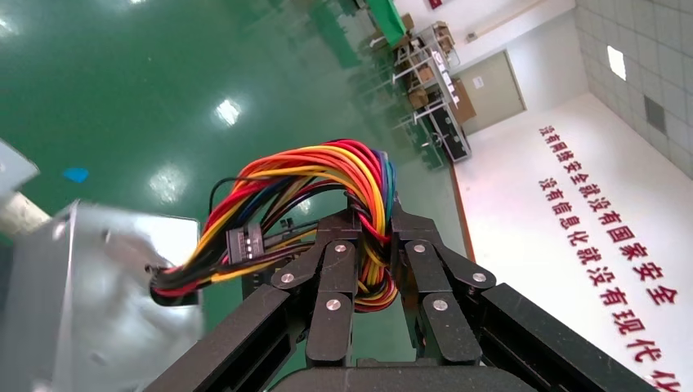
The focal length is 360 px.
> how far away is point (509, 58) from the camera in this shot
(Unit: cm)
623
> Estimate the camera's range to point (234, 126). (Unit: cm)
193
> From point (654, 336), how far is point (527, 284)? (Unit: cm)
135
> Estimate the camera's range to point (654, 336). (Unit: cm)
375
> between point (41, 44) and point (386, 135) which is further from camera
point (386, 135)
